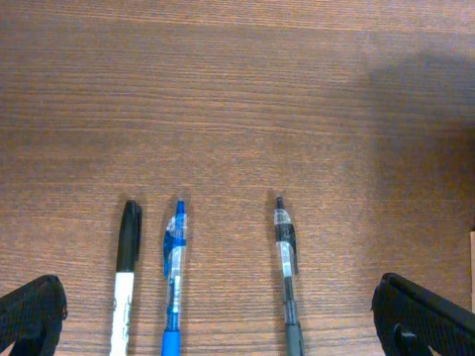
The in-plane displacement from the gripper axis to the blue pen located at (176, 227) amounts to 0.033 m left and 0.060 m down.
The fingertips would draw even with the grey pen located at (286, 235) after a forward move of 0.118 m.
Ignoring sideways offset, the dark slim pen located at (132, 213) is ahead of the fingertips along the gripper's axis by 0.126 m.
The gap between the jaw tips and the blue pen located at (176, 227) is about 0.138 m.
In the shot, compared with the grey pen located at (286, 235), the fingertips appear lower.
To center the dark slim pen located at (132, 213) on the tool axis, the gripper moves 0.066 m left and 0.052 m down.
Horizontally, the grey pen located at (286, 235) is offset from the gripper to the right.
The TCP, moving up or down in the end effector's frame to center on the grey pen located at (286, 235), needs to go 0.066 m down.
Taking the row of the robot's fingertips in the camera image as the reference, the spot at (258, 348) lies below it.
